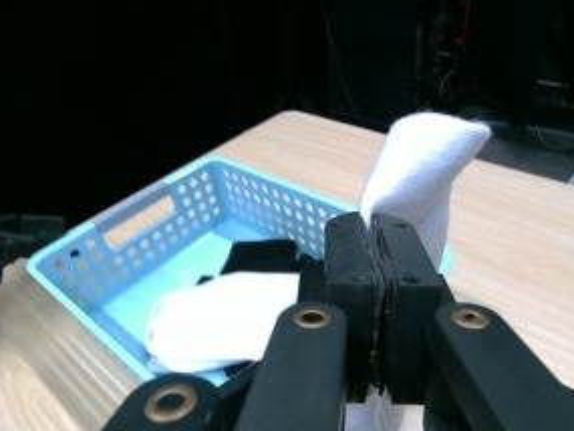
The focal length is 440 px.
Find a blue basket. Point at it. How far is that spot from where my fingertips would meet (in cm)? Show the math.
Where the fingertips would meet: pixel (361, 254), depth ≈ 11.2 cm
Blue basket: pixel (216, 206), depth ≈ 49.9 cm
Ahead = object depth - fingertip depth = 49.9 - 11.2 = 38.7 cm
Right of the fingertips ≈ -13.4 cm
Down from the fingertips ≈ -2.7 cm
Total distance = √(ahead² + right² + down²) = √(38.7² + (-13.4)² + (-2.7)²) = 41.0 cm
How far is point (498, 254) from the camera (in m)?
0.44
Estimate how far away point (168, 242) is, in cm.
46.1
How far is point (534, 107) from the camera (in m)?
2.00
